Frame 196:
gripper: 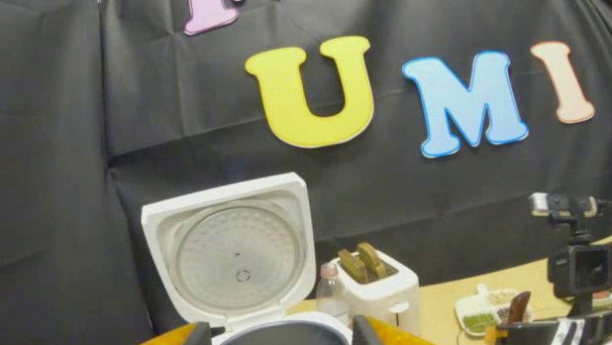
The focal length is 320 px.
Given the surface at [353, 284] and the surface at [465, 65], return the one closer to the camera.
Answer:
The surface at [353, 284] is in front.
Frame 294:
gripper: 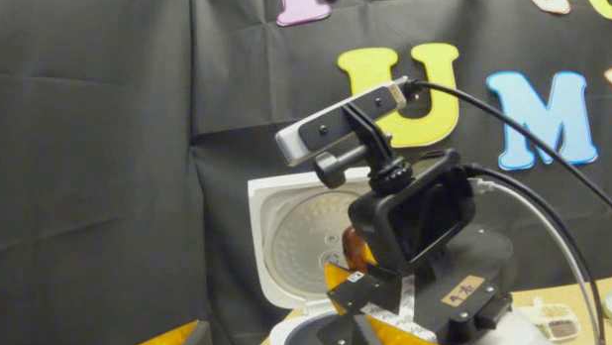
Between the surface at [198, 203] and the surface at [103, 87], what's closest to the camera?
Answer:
Pretty sure it's the surface at [103, 87].
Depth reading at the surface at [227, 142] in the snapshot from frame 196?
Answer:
I'd say 90.3 cm.
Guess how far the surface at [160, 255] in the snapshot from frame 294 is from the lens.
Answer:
The depth is 81.6 cm.
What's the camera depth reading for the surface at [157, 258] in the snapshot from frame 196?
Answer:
Around 40.6 cm.
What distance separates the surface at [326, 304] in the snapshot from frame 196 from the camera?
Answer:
58.4 cm or so.
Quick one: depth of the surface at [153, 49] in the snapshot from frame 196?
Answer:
About 89.9 cm from the camera.
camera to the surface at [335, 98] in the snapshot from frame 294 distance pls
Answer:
The depth is 92.4 cm.
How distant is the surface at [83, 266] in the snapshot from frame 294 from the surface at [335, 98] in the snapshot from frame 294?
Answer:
It comes to 86.3 cm.
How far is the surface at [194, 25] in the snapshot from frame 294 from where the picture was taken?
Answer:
The camera is 103.5 cm from the surface at [194, 25] in the snapshot from frame 294.
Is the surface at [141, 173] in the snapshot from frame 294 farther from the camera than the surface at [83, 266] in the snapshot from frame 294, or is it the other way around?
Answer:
The surface at [141, 173] in the snapshot from frame 294 is the more distant one.
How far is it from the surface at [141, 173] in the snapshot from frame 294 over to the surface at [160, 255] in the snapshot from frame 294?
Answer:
Somewhere around 27.4 cm.
